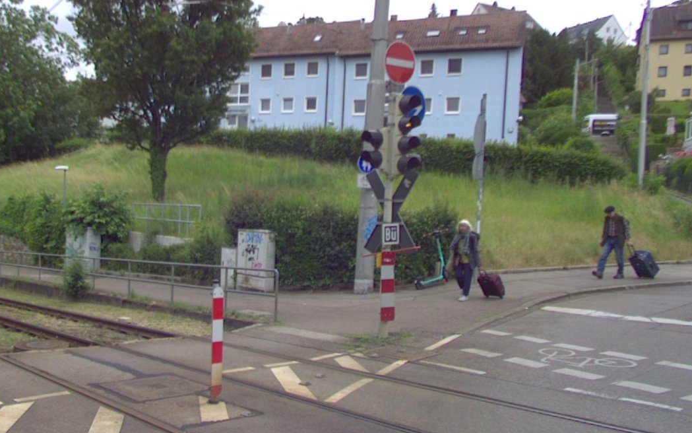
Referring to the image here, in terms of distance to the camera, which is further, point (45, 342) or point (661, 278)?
point (661, 278)

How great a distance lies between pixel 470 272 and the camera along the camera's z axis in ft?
44.8

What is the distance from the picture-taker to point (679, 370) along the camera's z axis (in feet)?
26.0

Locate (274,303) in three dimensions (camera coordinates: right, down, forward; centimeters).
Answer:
(-154, 182, 1407)

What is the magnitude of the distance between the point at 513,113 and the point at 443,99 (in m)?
4.84

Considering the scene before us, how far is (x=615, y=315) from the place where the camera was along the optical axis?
12.3 m

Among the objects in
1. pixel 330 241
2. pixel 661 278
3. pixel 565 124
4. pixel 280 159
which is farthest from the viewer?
pixel 565 124

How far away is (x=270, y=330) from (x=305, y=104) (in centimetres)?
4379

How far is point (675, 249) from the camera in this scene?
21.2 m

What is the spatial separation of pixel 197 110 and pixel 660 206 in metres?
18.2

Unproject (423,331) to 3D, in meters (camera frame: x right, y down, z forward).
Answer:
(1.14, 1.72, 10.38)

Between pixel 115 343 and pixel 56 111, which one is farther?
pixel 56 111

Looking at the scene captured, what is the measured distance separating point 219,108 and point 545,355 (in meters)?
24.0

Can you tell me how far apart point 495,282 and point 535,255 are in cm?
498

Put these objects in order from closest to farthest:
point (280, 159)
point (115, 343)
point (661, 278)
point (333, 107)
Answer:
point (115, 343), point (661, 278), point (280, 159), point (333, 107)

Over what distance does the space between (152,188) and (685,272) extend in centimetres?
2551

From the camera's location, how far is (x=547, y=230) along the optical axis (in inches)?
932

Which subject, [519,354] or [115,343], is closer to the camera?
[519,354]

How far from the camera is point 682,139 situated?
58113mm

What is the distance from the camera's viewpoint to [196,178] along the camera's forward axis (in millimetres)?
36938

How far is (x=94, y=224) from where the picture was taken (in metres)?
22.4

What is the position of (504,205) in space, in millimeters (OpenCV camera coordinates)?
(6396, -426, 28887)

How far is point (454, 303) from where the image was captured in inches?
522
